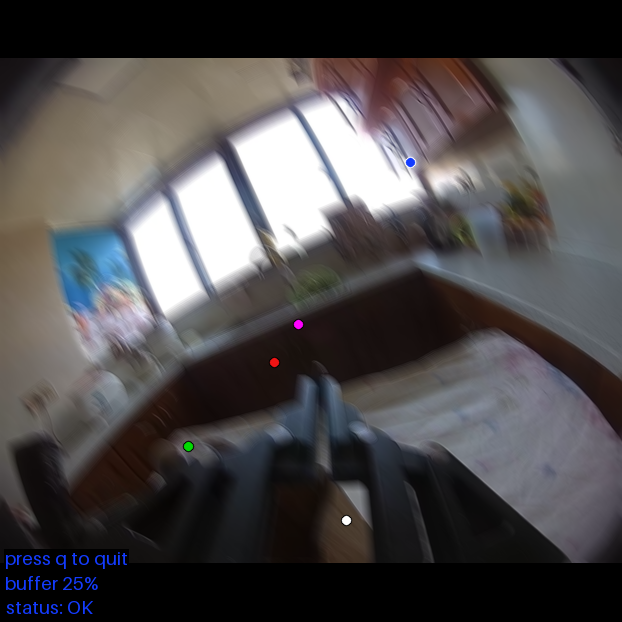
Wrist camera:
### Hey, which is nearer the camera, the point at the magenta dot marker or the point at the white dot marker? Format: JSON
{"value": "point at the white dot marker"}

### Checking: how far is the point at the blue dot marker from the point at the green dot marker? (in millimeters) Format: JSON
{"value_mm": 1565}

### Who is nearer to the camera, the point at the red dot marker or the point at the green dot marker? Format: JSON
{"value": "point at the green dot marker"}

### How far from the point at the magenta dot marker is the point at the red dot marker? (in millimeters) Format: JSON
{"value_mm": 248}

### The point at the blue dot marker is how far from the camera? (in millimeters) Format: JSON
{"value_mm": 1031}

